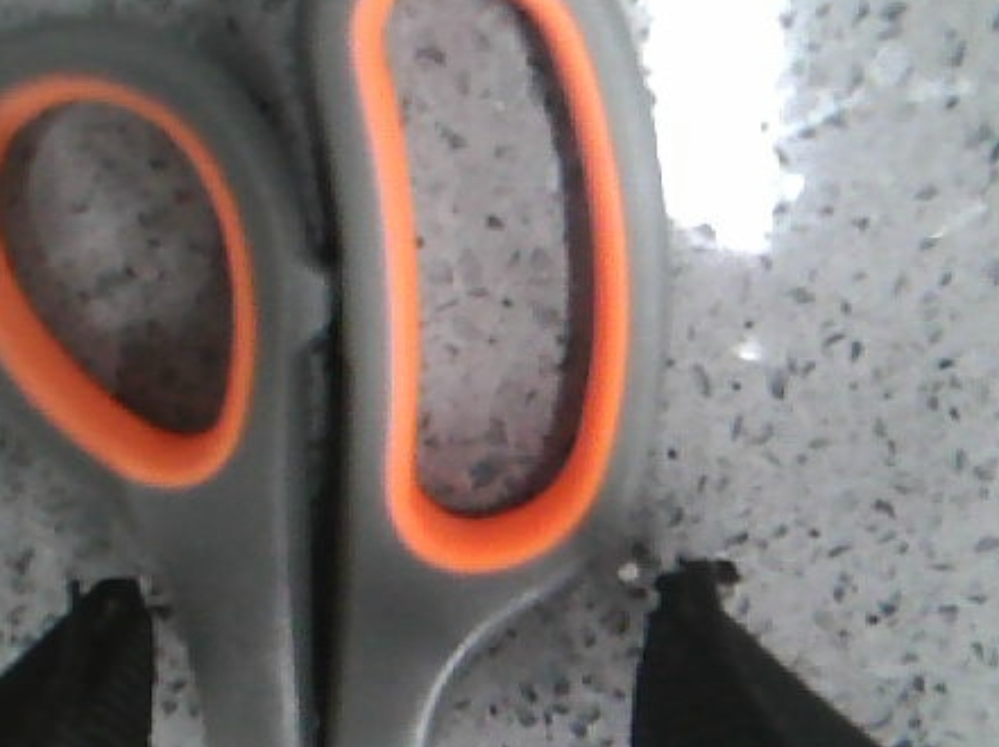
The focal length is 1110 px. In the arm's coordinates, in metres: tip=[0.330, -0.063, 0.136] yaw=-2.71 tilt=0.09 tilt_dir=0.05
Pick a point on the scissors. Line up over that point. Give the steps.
Scissors: pixel (320, 687)
Going straight down, the gripper lands at: (402, 618)
Error right in the picture ≈ -0.009 m
Error up in the picture ≈ -0.012 m
Picture right, in the arm's axes = (cos(yaw), sin(yaw)) = (cos(-2.71), sin(-2.71)) = (-0.908, -0.418)
Picture up, in the arm's axes = (-sin(yaw), cos(yaw)) = (0.418, -0.908)
Move = error right · picture right + error up · picture up = -0.009 · (-0.908, -0.418) + (-0.012) · (0.418, -0.908) = (0.003, 0.015) m
New position = tip + move = (0.330, -0.063) + (0.003, 0.015) = (0.333, -0.048) m
Distance to move = √(0.003² + 0.015²) = 0.015 m
Lined up already (within 0.02 m)? 0.015 < 0.02, so yes
